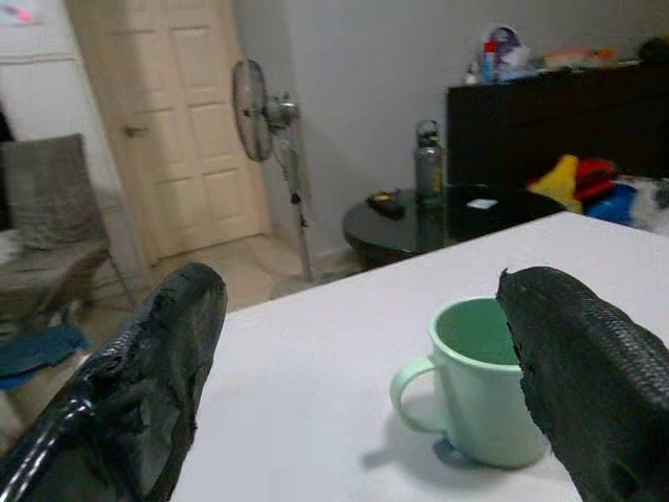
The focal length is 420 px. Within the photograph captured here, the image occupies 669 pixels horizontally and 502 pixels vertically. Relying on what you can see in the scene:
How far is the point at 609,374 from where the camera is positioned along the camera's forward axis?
0.062m

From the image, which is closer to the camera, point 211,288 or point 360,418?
point 211,288

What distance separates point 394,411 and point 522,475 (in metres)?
0.093

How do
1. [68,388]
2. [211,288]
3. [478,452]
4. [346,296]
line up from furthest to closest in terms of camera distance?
[346,296] > [478,452] > [211,288] > [68,388]

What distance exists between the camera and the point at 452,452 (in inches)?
10.93

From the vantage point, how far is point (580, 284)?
3.13 inches

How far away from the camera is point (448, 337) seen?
27.7cm

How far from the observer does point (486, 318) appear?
0.926 feet

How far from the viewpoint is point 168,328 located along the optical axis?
2.76 inches

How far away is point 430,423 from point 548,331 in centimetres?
25.2

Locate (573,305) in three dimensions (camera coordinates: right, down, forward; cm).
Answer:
(4.1, 1.0, 7.3)

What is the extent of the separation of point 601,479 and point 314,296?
441 mm

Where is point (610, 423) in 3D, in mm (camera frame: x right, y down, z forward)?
(40, 25, 61)

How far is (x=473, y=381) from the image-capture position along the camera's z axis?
241 millimetres

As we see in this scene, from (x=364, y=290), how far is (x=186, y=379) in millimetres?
433

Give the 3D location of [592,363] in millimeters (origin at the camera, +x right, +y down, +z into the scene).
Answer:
(40, 18, 65)

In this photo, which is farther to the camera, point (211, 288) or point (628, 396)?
point (211, 288)

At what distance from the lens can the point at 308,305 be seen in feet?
1.580

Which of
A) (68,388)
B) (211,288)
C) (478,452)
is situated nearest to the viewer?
(68,388)

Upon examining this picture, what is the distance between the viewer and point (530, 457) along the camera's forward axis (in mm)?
252
